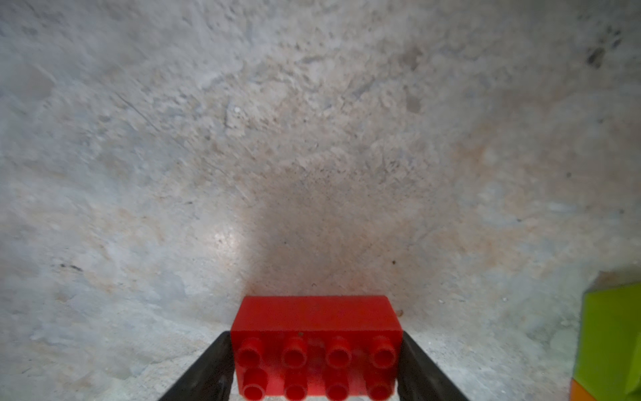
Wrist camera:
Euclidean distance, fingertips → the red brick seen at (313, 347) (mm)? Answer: About 12 mm
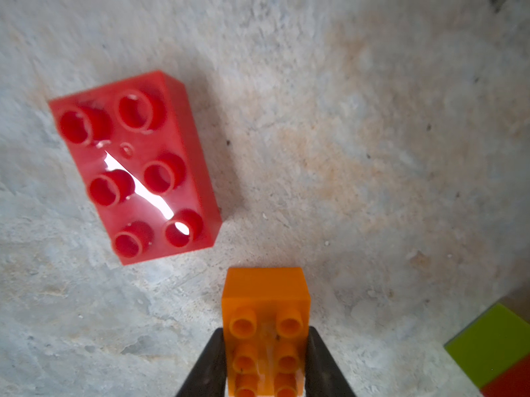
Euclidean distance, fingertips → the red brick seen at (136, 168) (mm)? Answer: About 78 mm
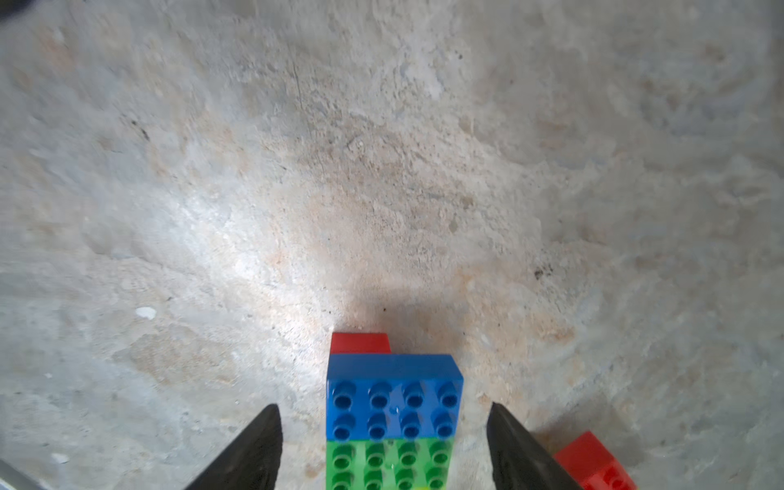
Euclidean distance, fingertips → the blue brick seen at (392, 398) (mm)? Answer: About 29 mm
